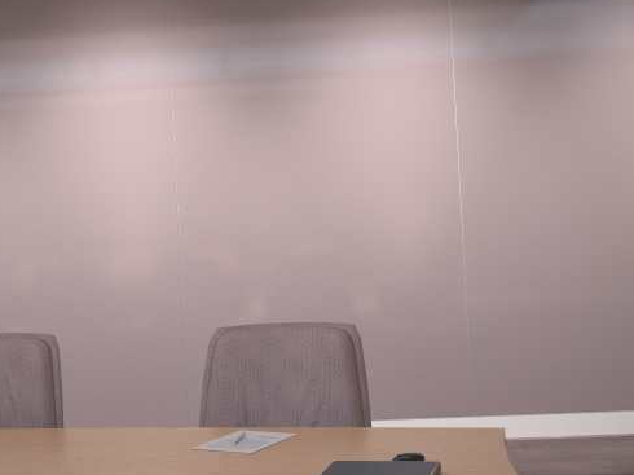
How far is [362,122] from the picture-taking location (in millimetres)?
6327

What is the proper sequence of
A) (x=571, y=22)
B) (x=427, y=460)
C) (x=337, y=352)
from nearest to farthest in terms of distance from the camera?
1. (x=427, y=460)
2. (x=337, y=352)
3. (x=571, y=22)

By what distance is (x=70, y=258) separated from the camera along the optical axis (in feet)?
20.9

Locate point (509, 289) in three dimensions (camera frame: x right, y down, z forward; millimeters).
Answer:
(1036, 280, 6348)

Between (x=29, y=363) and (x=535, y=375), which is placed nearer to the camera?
(x=29, y=363)

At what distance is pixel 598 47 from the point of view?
6308 mm

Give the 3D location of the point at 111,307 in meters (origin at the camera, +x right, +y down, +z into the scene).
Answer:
(-1.15, 0.39, 6.37)

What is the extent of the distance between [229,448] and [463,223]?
3.79 meters

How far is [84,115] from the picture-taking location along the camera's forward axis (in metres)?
6.34

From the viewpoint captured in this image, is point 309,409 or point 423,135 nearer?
point 309,409

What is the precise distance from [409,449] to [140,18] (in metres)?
4.22

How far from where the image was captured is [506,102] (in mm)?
6321

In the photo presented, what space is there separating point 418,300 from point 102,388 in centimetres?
182

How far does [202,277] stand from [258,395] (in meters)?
2.87

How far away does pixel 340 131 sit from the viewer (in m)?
6.33

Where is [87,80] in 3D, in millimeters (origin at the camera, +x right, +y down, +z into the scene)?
(-1286, -877, 6332)

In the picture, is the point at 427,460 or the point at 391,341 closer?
the point at 427,460

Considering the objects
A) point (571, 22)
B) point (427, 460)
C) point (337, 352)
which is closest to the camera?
point (427, 460)

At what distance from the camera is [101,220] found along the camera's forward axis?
635 centimetres

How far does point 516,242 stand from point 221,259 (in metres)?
1.61

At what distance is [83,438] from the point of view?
9.66 ft

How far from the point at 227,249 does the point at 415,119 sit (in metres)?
1.26

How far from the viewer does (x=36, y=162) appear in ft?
20.8
